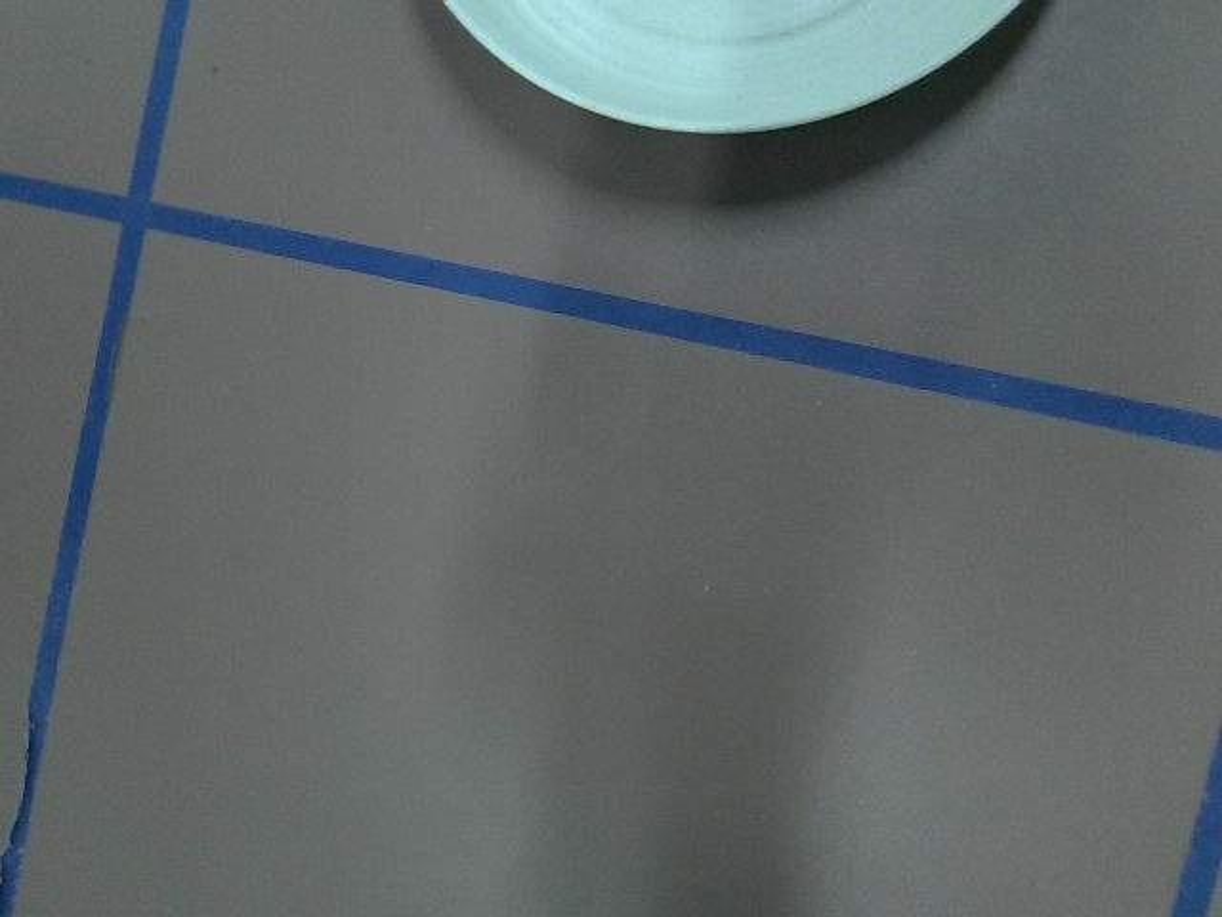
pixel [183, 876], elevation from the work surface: 0.0cm
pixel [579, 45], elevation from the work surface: 1.5cm
